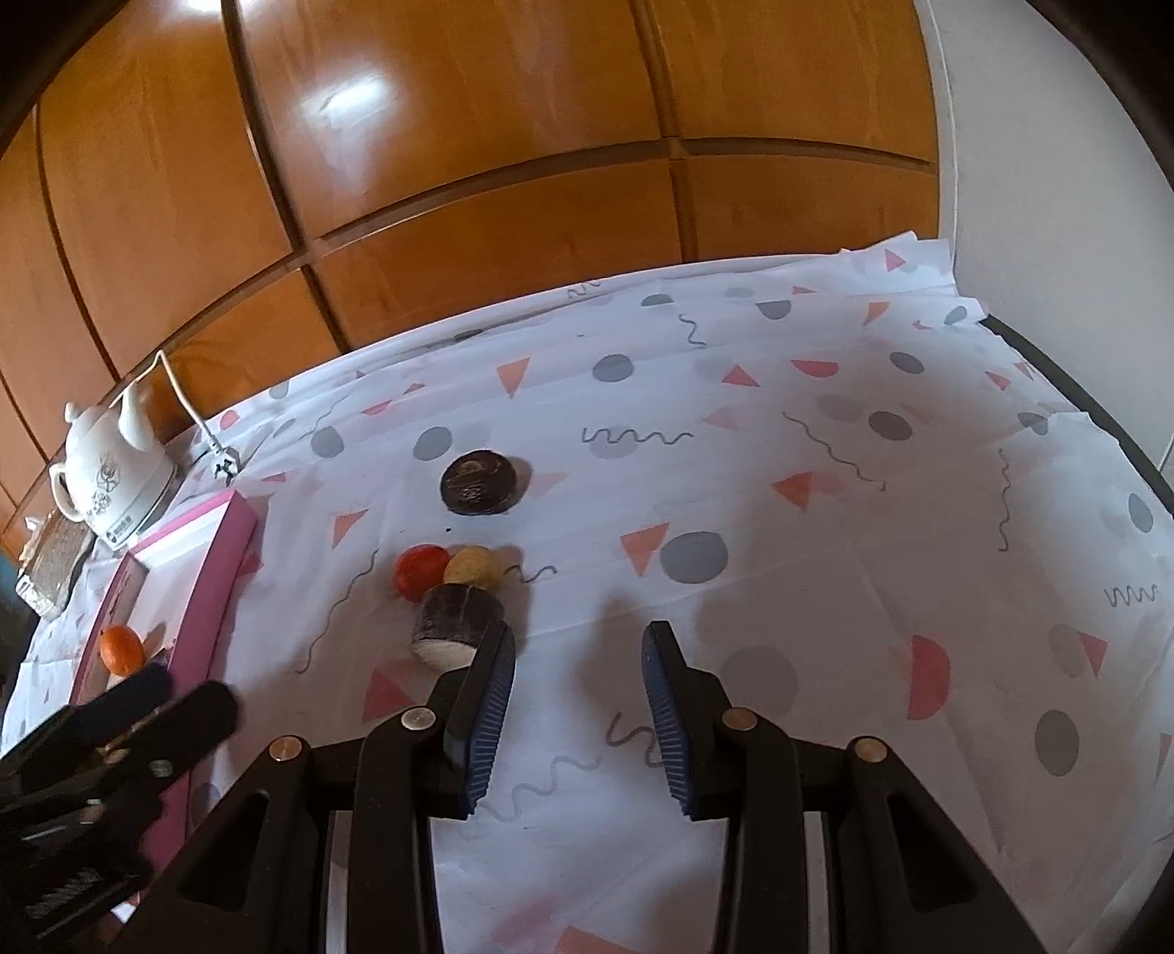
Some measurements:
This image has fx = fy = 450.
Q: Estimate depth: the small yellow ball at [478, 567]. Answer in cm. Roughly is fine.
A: 20 cm
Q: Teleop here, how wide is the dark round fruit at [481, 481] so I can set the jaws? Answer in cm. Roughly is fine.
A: 4 cm
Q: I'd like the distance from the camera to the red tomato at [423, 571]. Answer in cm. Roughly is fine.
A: 20 cm
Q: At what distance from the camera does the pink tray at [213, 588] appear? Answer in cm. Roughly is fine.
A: 21 cm
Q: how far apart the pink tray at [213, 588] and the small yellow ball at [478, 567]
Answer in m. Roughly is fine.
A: 0.19 m
